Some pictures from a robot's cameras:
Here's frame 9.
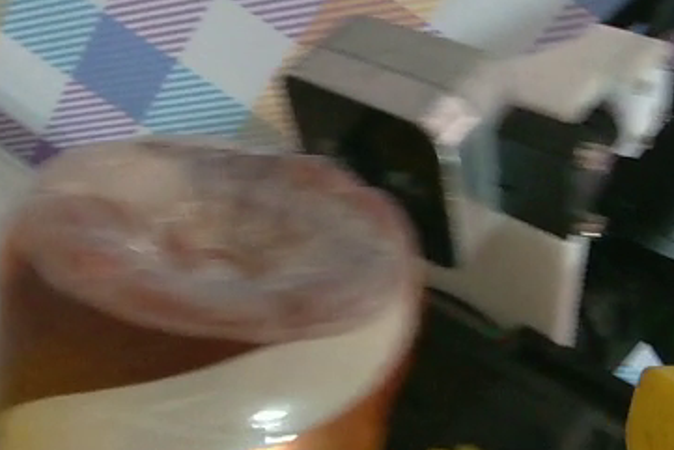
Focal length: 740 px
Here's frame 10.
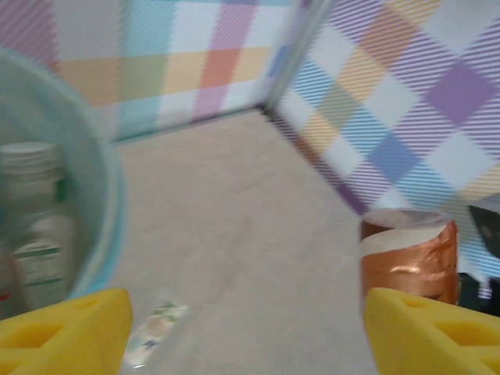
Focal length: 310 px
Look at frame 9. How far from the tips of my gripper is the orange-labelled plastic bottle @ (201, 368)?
2.2 centimeters
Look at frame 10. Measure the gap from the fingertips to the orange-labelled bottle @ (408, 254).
13.5 centimeters
